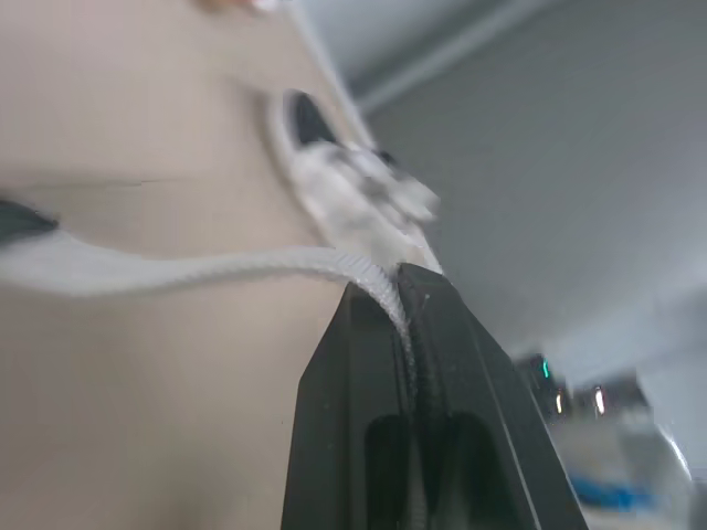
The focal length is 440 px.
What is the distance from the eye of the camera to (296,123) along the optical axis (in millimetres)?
320

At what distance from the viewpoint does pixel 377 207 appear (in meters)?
0.32

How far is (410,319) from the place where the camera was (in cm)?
7.0

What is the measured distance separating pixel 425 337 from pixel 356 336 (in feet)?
0.04

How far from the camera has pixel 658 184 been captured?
2.785ft

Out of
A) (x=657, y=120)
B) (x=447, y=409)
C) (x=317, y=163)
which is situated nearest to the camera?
(x=447, y=409)

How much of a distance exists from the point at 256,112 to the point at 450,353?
0.909 ft

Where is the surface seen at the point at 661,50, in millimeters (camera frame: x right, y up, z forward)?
(595, 415, 841)

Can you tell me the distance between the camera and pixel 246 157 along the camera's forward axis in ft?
0.86

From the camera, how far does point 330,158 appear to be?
0.31m

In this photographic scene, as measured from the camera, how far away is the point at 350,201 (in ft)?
1.01

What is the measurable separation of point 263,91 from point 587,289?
80.7 centimetres

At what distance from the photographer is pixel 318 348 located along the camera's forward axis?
68 mm

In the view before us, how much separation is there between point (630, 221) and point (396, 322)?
967 millimetres

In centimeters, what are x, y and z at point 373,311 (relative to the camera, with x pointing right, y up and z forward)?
(0.3, -0.8, 7.1)

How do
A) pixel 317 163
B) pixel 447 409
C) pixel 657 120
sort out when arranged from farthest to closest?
1. pixel 657 120
2. pixel 317 163
3. pixel 447 409

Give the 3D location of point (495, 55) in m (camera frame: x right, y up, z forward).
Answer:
(0.298, 0.442, 0.922)

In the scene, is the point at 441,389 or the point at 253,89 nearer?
the point at 441,389

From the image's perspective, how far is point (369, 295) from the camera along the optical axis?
75 mm

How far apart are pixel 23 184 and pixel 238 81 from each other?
0.20 metres

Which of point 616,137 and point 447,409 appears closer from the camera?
point 447,409

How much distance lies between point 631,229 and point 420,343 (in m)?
0.97

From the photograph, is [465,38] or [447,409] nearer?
[447,409]
